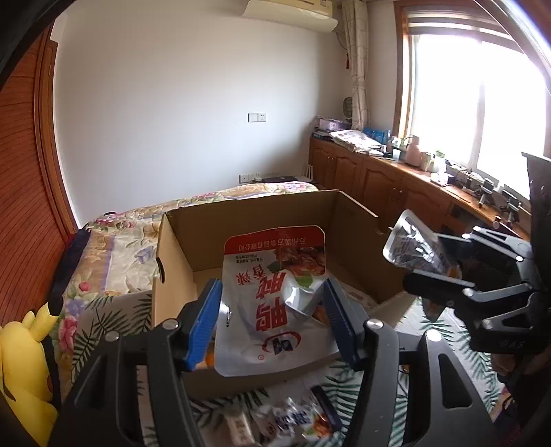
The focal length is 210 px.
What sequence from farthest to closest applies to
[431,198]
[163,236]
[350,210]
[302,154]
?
[302,154]
[431,198]
[350,210]
[163,236]

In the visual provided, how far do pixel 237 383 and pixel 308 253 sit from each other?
136 mm

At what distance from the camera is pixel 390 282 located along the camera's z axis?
0.888 ft

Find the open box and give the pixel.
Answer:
(358,237)

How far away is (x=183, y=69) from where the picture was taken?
123.4cm

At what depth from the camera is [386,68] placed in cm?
127.1

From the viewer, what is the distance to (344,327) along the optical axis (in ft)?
0.257

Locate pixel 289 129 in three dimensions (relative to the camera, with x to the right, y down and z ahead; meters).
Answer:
(0.153, -0.963, 1.912)

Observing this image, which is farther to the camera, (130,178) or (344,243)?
(130,178)

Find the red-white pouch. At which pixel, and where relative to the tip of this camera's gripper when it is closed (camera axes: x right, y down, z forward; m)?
(276, 303), offset (0.001, 0.004, -0.025)

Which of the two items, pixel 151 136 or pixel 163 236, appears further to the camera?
pixel 151 136

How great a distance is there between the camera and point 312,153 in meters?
2.066

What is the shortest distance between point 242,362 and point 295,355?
27 mm

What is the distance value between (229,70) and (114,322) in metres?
1.883

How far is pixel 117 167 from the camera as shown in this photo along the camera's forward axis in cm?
141.5

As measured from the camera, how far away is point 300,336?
9.8cm

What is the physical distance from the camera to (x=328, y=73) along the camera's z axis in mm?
1694

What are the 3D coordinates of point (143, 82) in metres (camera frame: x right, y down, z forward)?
(-1.038, -1.169, 1.143)

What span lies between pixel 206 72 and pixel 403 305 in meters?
1.917
